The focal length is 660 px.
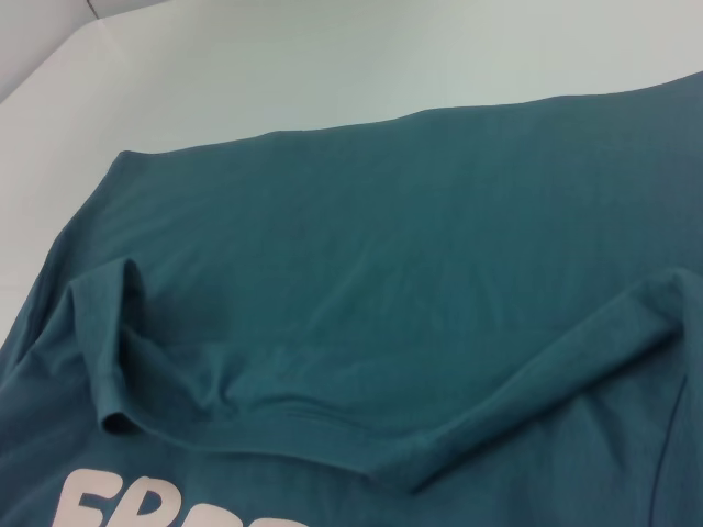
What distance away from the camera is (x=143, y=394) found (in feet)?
1.36

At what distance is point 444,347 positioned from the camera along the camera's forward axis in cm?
36.9

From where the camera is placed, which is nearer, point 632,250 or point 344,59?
point 632,250

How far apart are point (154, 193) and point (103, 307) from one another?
6.56 inches

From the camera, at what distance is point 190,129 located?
0.68 m

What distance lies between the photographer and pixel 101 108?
0.80 m

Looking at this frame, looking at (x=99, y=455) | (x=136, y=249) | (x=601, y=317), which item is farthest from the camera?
(x=136, y=249)

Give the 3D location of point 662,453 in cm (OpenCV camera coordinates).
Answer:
(13.1, 8.1, 28.8)

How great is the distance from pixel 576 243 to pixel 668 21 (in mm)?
258

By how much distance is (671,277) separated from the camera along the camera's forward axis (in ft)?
1.11

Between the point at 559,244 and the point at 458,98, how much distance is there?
20.4cm

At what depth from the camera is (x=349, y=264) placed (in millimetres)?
449

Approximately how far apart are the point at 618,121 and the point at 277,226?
0.26m

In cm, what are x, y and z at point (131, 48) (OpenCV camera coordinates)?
(-31.1, -29.8, 92.1)

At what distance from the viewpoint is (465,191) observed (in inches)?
18.25

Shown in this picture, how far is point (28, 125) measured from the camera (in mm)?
842

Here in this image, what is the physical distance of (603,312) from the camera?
1.105 ft

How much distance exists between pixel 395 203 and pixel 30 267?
33.4 centimetres

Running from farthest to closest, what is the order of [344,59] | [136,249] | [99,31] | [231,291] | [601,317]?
[99,31]
[344,59]
[136,249]
[231,291]
[601,317]

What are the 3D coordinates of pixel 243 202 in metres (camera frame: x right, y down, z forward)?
(-0.094, -0.052, 0.547)

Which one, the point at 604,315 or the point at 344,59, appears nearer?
the point at 604,315

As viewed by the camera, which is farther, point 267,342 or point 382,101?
point 382,101

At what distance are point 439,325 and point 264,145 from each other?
296 mm
